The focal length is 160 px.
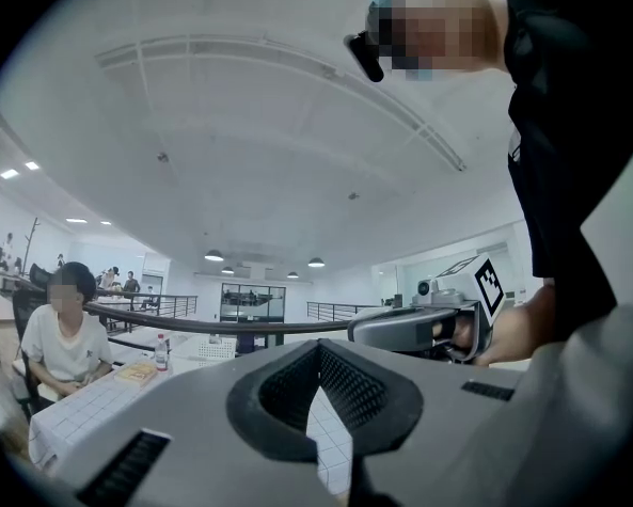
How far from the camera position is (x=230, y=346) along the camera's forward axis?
0.781 m

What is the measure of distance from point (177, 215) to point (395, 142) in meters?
5.578

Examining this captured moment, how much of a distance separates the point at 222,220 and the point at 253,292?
4224 millimetres

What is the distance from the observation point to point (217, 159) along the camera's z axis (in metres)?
2.542

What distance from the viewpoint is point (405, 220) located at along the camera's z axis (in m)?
3.540

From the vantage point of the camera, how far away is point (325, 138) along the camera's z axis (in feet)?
7.538

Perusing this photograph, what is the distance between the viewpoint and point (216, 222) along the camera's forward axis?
466.9 cm

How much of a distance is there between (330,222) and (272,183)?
2.213 m

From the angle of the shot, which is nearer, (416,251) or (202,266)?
(416,251)

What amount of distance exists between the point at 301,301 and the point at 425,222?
6.696 metres

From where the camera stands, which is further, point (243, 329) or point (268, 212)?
point (268, 212)

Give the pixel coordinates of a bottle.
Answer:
(162,351)

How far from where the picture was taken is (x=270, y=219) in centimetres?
477.6

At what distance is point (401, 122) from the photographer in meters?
1.698

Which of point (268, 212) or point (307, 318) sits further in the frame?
point (307, 318)

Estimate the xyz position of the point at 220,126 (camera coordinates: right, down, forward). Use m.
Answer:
(-1.464, -1.976, 1.901)

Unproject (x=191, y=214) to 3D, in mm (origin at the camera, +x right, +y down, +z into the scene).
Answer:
(-3746, -1218, 4078)

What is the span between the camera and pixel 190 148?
7.083 ft
